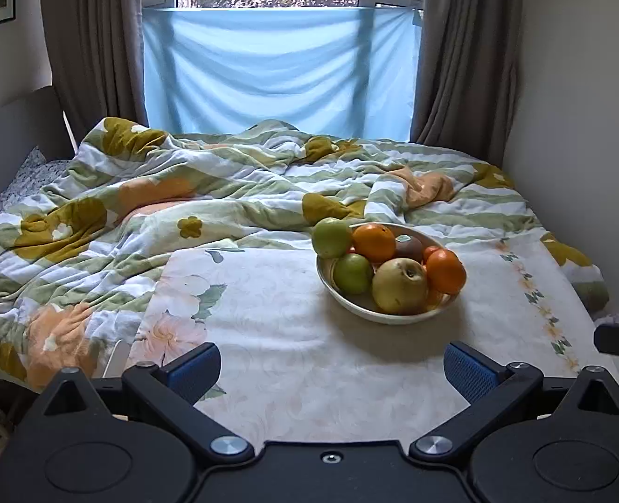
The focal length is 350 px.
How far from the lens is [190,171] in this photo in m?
0.948

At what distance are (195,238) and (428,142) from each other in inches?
44.51

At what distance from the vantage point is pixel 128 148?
0.993 meters

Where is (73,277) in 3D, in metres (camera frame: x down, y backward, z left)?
(0.057, -0.718, 0.587)

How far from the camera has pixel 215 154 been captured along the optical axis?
39.52 inches

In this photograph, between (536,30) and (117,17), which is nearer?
(536,30)

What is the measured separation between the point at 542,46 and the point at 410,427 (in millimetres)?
1392

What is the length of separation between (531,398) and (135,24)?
1593 mm

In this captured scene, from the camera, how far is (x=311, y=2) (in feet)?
4.070

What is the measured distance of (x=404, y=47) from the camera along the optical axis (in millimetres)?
1346

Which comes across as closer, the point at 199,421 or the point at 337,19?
the point at 199,421

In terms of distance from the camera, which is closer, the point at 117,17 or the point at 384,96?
the point at 117,17

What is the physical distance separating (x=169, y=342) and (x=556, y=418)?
1.297ft

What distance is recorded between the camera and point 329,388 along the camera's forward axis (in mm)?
338

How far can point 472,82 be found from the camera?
49.87 inches

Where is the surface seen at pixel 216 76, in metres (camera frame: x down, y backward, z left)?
(-0.797, -1.410, 0.434)

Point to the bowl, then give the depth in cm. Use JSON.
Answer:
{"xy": [389, 313], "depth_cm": 39.8}

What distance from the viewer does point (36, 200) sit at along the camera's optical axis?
0.829 m
